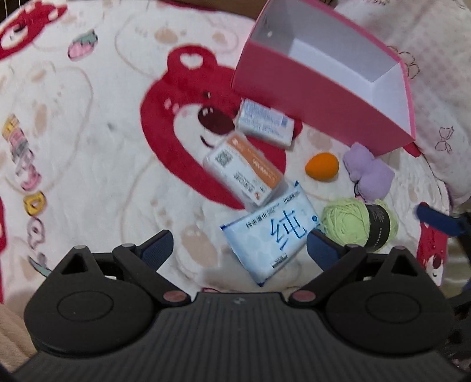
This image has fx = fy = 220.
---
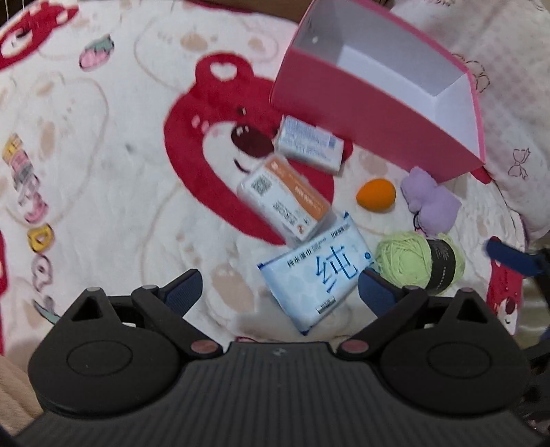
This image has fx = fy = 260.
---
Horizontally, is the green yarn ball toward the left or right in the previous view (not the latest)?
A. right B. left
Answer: A
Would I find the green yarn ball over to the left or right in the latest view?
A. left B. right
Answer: B
